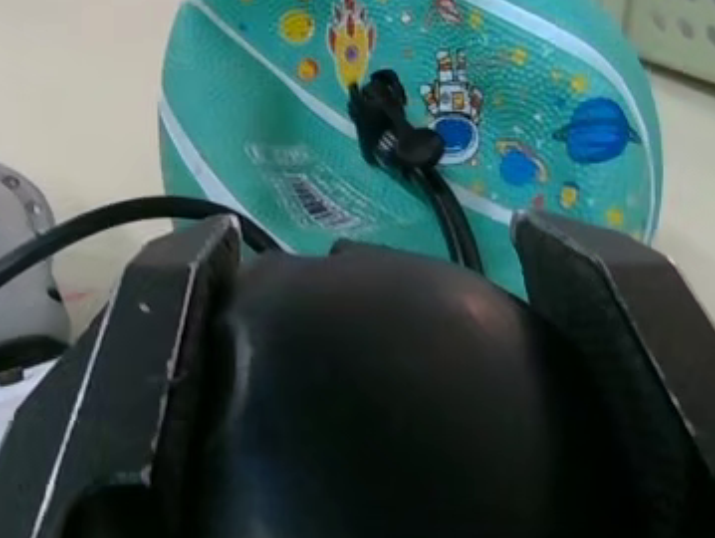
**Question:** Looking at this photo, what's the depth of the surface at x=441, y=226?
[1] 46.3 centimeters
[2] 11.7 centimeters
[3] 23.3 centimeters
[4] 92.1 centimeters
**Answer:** 3

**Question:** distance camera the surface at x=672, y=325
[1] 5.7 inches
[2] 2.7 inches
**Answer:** 2

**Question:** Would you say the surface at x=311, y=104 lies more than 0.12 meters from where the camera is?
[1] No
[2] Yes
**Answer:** 2

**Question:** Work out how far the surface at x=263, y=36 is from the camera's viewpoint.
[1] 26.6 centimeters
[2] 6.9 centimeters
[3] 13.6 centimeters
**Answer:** 1

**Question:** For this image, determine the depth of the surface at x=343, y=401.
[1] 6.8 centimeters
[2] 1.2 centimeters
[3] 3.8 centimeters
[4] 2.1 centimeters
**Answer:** 1

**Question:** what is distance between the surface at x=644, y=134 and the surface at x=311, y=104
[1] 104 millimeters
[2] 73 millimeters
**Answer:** 1

